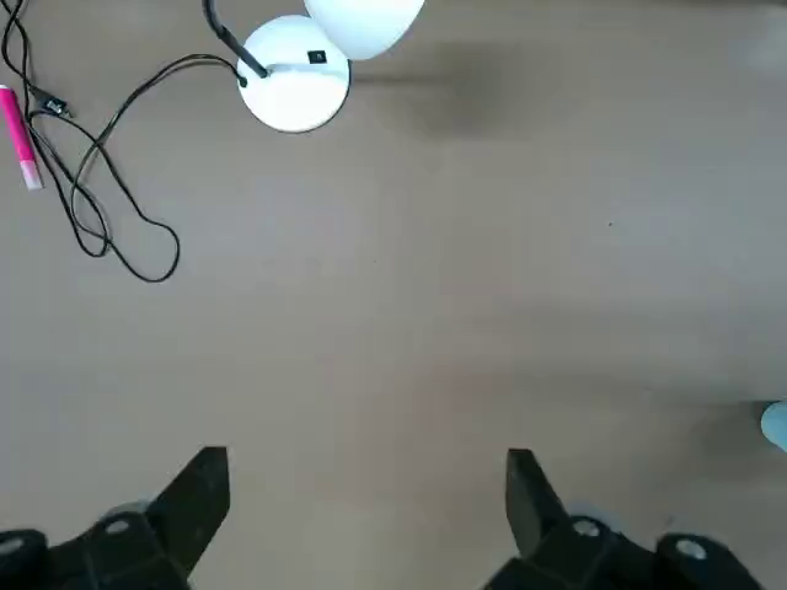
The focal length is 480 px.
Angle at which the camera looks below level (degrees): 86
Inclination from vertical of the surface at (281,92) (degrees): 80
